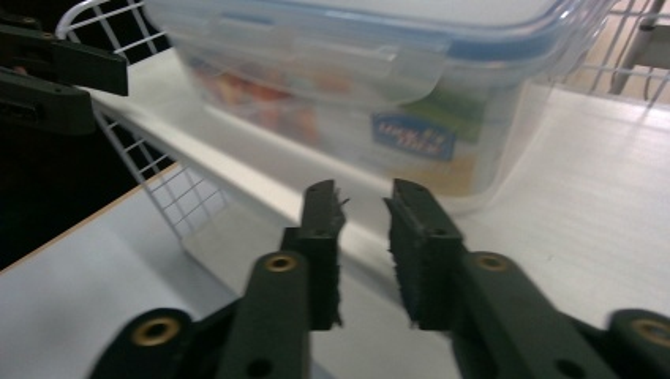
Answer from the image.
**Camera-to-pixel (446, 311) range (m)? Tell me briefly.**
Close to 0.073 metres.

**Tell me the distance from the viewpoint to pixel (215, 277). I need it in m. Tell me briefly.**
Roughly 0.352 metres from the viewpoint.

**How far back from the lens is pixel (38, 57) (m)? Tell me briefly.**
0.198 metres.

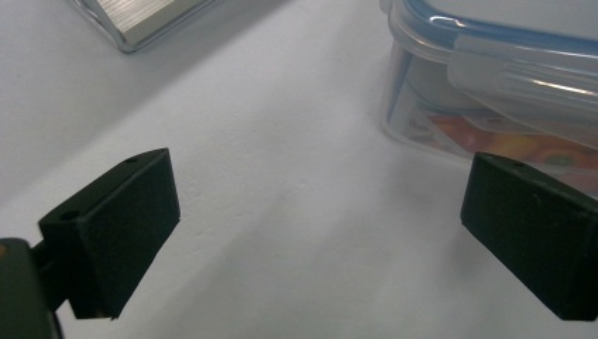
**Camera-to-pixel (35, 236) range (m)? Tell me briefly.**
Close to 0.138 metres.

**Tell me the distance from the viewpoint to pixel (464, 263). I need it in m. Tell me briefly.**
Roughly 0.117 metres from the viewpoint.

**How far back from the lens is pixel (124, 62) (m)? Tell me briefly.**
0.185 metres.

